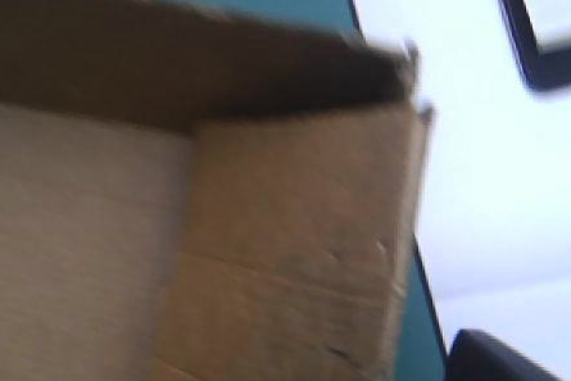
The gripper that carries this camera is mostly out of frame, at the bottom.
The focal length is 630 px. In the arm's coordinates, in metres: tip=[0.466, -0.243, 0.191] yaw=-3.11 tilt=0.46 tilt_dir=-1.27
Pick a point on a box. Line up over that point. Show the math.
Box: pixel (157, 195)
Spot straight below the gripper: (251, 308)
Gap right in the picture ≈ -0.042 m
Gap up in the picture ≈ 0.046 m
Picture right, in the arm's axes = (cos(yaw), sin(yaw)) = (cos(-3.11), sin(-3.11)) = (-1.000, -0.032)
Picture up, in the arm's axes = (-sin(yaw), cos(yaw)) = (0.032, -1.000)
Move = gap right × picture right + gap up × picture up = -0.042 × (-1.000, -0.032) + 0.046 × (0.032, -1.000) = (0.043, -0.045) m
Goal = tip + move = (0.466, -0.243) + (0.043, -0.045) = (0.509, -0.288) m
Distance to move = √(0.043² + (-0.045)²) = 0.062 m
Lined up already (within 0.02 m)? 0.062 ≥ 0.02, so no
